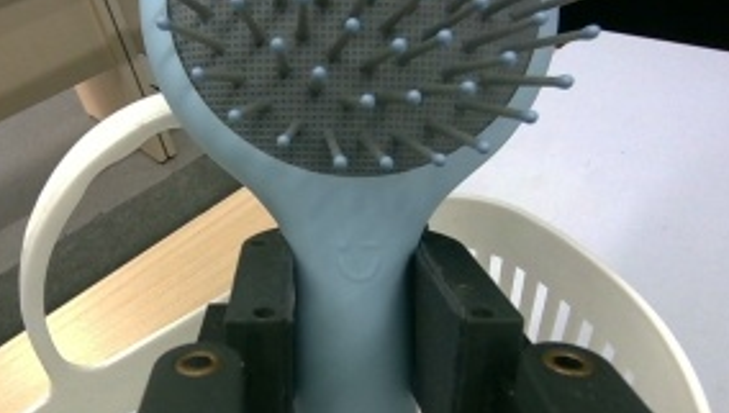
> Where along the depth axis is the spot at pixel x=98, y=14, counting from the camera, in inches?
About 54.0 in.
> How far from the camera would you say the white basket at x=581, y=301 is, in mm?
About 145 mm.
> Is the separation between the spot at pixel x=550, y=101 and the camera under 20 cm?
Nope.
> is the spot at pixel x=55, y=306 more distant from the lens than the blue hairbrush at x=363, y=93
Yep.
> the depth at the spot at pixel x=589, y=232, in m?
About 0.296 m.
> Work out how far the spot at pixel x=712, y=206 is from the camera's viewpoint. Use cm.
About 30.2 cm.
